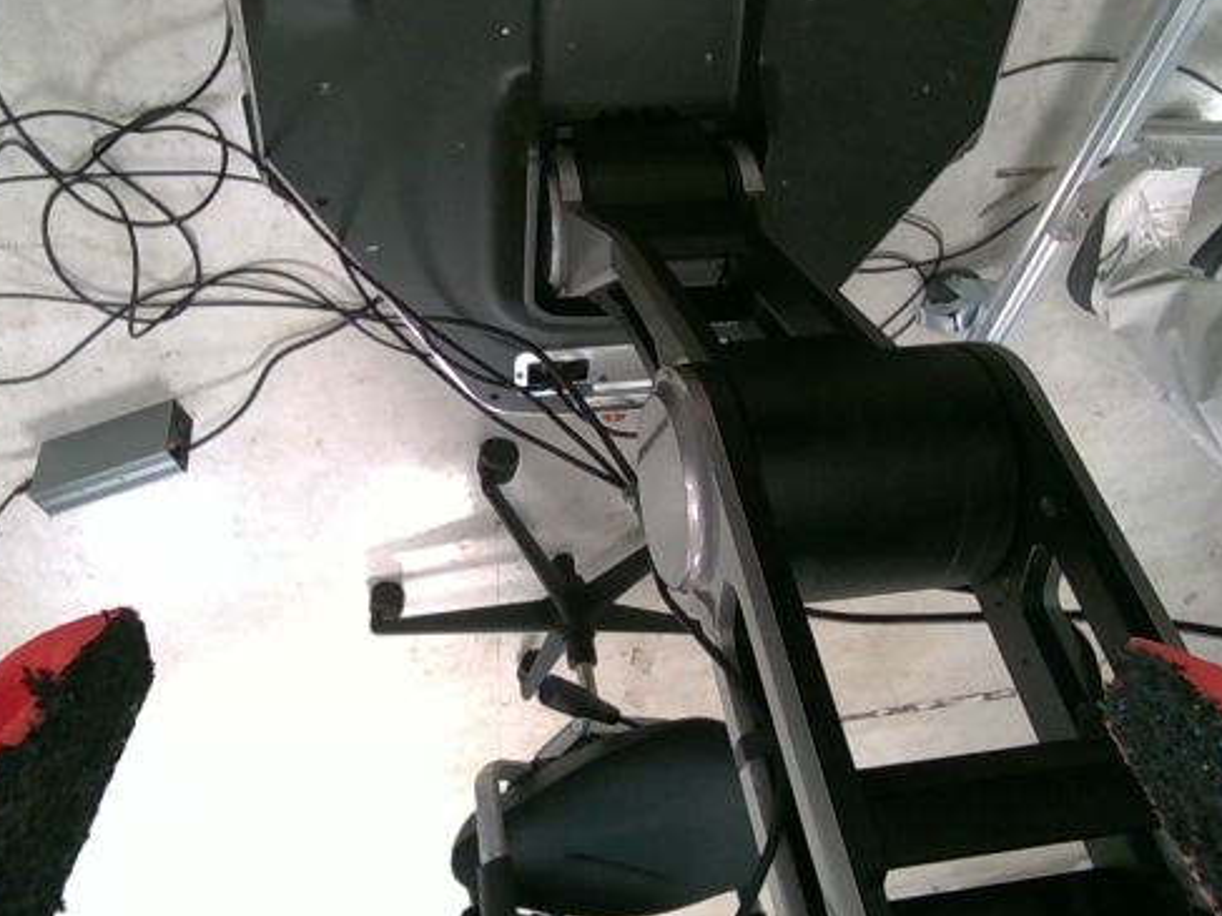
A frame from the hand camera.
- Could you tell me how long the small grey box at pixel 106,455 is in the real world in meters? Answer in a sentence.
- At its longest, the small grey box at pixel 106,455 measures roughly 0.2 metres.
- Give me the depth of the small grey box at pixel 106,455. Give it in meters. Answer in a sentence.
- The picture puts the small grey box at pixel 106,455 at a depth of 1.3 metres.
